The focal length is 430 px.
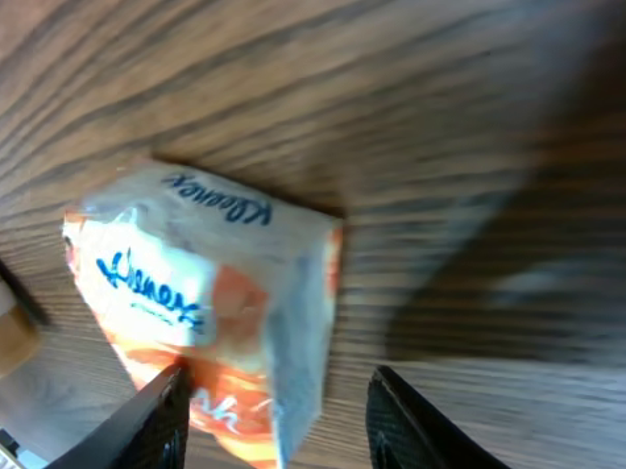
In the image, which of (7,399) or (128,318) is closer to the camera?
(128,318)

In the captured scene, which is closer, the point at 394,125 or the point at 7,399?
the point at 394,125

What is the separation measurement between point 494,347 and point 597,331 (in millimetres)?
18

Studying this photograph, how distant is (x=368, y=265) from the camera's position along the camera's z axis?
90 mm

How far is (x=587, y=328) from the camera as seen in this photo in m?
0.076

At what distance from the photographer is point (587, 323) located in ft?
0.248

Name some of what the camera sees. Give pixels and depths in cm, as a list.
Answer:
- pack (203,328): 7.9 cm

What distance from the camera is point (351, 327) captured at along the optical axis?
10.4 centimetres

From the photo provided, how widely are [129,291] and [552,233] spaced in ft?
0.252

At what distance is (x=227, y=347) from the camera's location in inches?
3.15

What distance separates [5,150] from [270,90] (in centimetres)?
11.1

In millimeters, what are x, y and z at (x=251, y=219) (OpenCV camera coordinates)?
(-12, -3, 82)

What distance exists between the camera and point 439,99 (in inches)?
2.57

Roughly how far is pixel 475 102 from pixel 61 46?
0.091 metres

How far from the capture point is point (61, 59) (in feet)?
0.318

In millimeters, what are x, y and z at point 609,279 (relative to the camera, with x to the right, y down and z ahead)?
(45, 7, 70)

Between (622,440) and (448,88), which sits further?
(622,440)

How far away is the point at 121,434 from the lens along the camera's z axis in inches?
2.41
